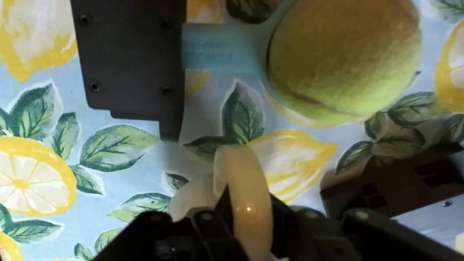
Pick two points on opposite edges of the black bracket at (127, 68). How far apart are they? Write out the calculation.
Real size ≈ 4.8 cm
Opposite edges: (81, 68), (183, 68)
Size in the image = 183 - 81 = 102 px
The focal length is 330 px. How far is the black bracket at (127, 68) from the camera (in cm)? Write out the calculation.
Depth = focal length * real size / size in the image = 330 * 4.8 / 102 = 15.5 cm
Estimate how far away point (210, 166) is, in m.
0.25
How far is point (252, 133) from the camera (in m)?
0.23
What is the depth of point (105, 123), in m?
0.23
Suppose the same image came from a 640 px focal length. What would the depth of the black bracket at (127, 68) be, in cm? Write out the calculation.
Depth = focal length * real size / size in the image = 640 * 4.8 / 102 = 30.1 cm
